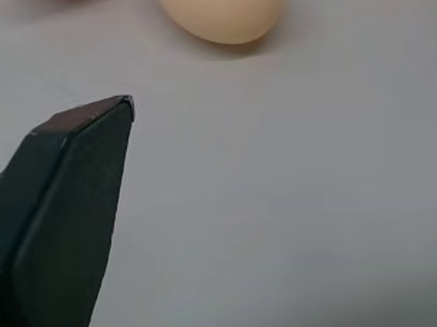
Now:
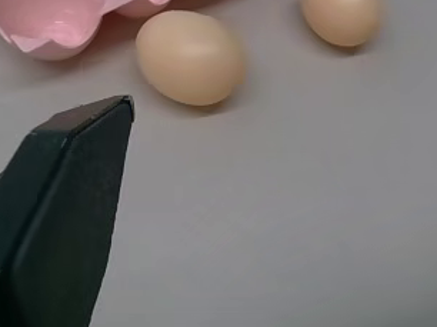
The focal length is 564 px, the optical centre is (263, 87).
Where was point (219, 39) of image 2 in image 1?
out of view
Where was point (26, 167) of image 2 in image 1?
on the gripper
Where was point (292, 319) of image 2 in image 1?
[332, 324]
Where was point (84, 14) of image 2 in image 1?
out of view
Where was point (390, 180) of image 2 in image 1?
out of view
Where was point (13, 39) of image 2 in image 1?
out of view
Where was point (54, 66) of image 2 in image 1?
out of view
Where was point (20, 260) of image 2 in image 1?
on the gripper
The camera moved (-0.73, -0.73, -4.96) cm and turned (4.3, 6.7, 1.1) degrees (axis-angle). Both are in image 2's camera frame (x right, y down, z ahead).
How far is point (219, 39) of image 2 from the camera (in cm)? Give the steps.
Same point in image 1: out of view, so can't triangulate
Depth ≈ 24.0 cm
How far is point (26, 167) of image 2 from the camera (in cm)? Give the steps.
Same point in image 1: it moves with the camera, so can't triangulate
Depth ≈ 7.0 cm
